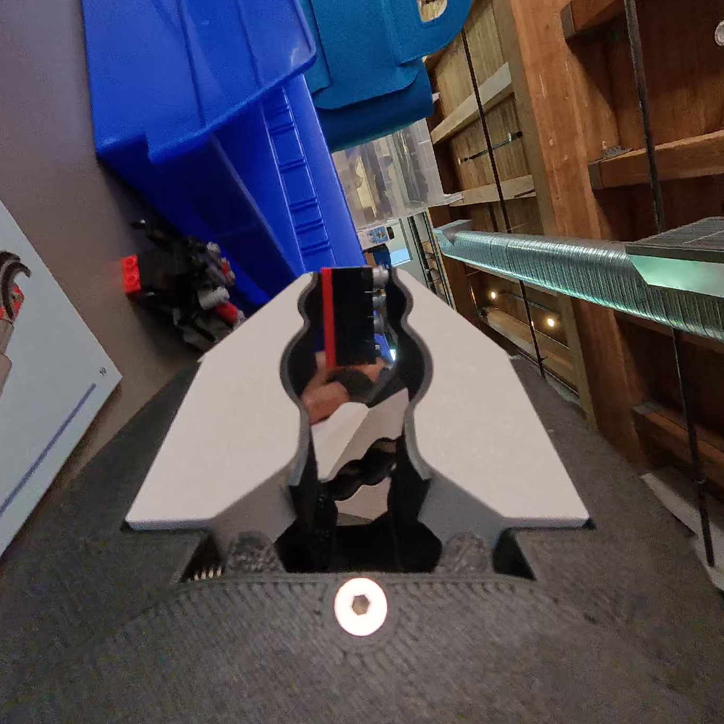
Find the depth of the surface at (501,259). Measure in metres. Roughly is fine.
4.6
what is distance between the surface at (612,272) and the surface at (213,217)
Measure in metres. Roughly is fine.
3.1
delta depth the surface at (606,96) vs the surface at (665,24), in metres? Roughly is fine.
0.7
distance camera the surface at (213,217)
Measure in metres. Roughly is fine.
0.2
